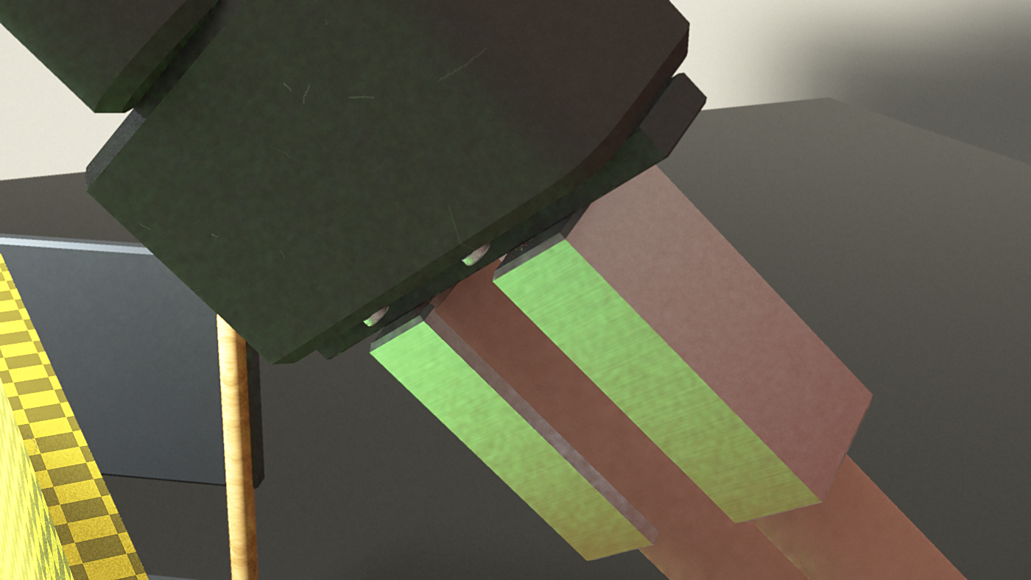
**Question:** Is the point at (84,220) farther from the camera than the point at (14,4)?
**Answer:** yes

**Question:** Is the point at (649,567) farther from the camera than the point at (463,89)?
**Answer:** yes

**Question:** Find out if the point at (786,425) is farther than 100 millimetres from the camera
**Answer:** yes

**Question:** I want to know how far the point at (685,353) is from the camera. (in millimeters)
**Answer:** roughly 216 millimetres

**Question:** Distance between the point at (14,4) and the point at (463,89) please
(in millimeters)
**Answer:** roughly 72 millimetres

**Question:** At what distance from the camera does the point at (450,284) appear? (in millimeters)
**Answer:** roughly 242 millimetres

